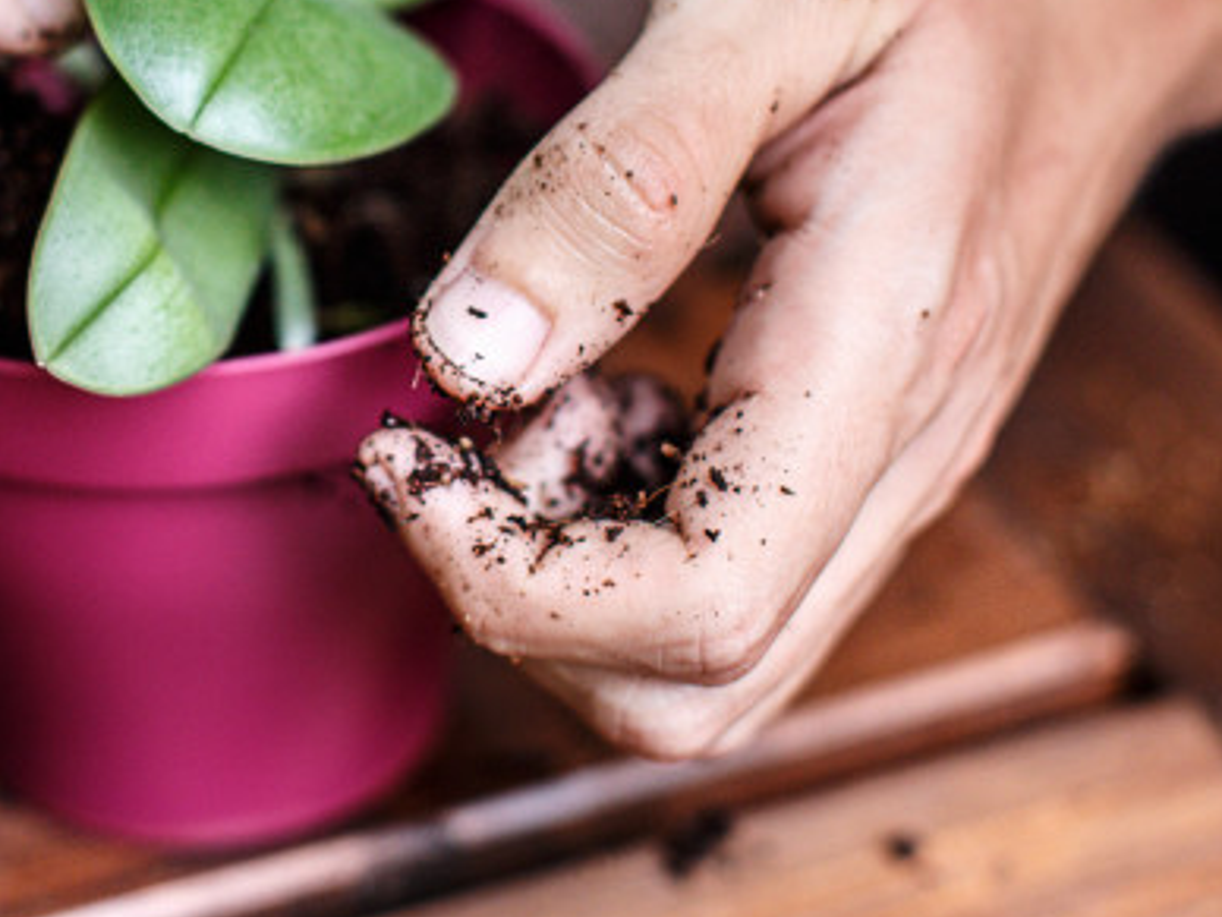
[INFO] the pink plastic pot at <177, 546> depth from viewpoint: 43 cm
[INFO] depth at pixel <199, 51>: 40 cm
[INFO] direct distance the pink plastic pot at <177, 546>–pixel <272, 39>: 8 cm
